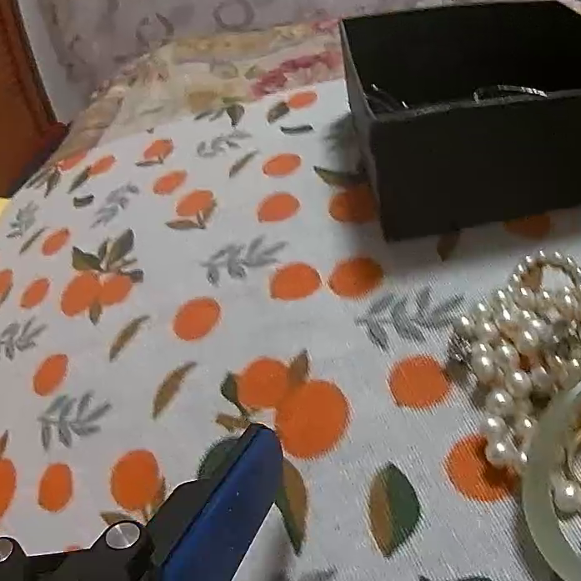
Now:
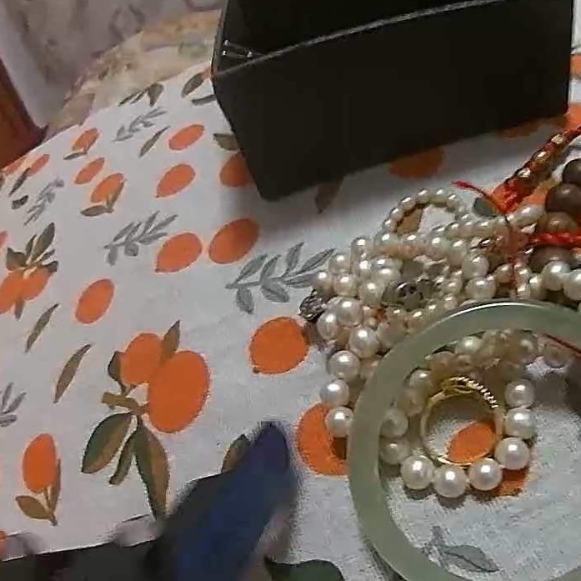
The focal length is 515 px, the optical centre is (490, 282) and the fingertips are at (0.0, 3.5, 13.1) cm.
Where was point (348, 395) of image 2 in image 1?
[507, 430]
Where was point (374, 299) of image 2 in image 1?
[531, 348]
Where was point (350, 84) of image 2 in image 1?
[490, 148]
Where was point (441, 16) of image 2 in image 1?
[578, 99]
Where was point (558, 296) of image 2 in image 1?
out of view
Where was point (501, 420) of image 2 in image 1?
out of view
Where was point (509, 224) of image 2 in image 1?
out of view
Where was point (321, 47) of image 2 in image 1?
[466, 112]
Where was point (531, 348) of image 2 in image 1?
out of view
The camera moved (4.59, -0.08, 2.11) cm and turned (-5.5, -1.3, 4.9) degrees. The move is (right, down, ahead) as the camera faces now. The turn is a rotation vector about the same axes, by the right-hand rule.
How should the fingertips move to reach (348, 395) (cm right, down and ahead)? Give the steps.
In image 1: (507, 430)
Lens distortion: small
Corrected for the turn = (507, 430) rotated by (5.5, 1.3, -4.9) degrees = (528, 376)
Parallax in x = 528 − 348 = 180 px
Pixels from centre = 528 − 490 = 38 px
Depth = (focal length × move right − pixels from centre × move ahead) ÷ parallax = (515 × 4.59 − 38 × 2.11) ÷ 180 = (2363.85 − 80.18) ÷ 180 = 2283.67 ÷ 180 = 12.7 cm
Right of the camera ≈ -3.6 cm
Down from the camera ≈ 2.9 cm
Offset = (right, down, depth) − fingertips = (-3.6, 2.9, 12.7) − (0.0, 3.5, 13.1) = (-3.6, -0.6, -0.4) cm
Between the fingers? maybe
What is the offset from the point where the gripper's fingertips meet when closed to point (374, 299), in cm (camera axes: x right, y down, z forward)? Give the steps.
In image 1: (531, 348)
Lens distortion: small
Corrected for the turn = (531, 348) rotated by (5.5, 1.3, -4.9) degrees = (546, 294)
Parallax in x = 546 − 374 = 172 px
Pixels from centre = 546 − 490 = 56 px
Depth = (focal length × move right − pixels from centre × move ahead) ÷ parallax = (515 × 4.59 − 56 × 2.11) ÷ 172 = (2363.85 − 118.16) ÷ 172 = 2245.69 ÷ 172 = 13.1 cm
Right of the camera = (x − centre x) × depth ÷ focal length = (374 − 490) × 13.1 ÷ 515 = -3.0 cm
Down from the camera = (y − centre y) × depth ÷ focal length = (299 − 282) × 13.1 ÷ 515 = 0.4 cm
Offset = (right, down, depth) − fingertips = (-3.0, 0.4, 13.1) − (0.0, 3.5, 13.1) = (-3.0, -3.1, 0.0) cm
Between the fingers? no
